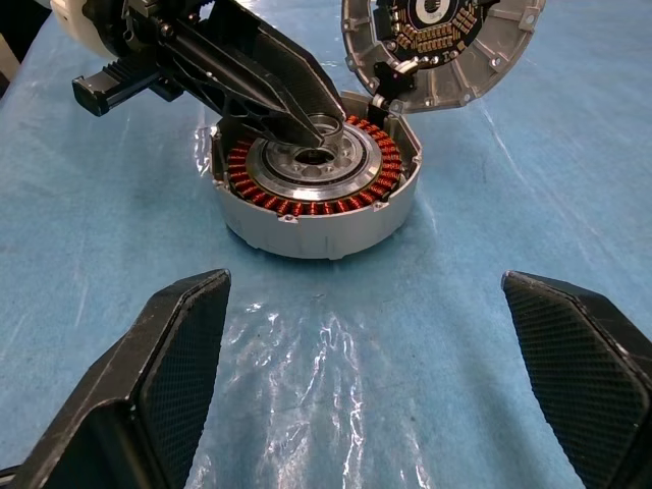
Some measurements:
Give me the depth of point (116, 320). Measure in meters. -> 0.154 m
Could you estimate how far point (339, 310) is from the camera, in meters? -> 0.158 m
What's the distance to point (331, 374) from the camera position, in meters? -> 0.142 m
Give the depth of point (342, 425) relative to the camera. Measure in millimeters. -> 131 mm
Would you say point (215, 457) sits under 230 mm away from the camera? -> yes
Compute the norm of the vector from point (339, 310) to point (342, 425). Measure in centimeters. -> 4.3 cm
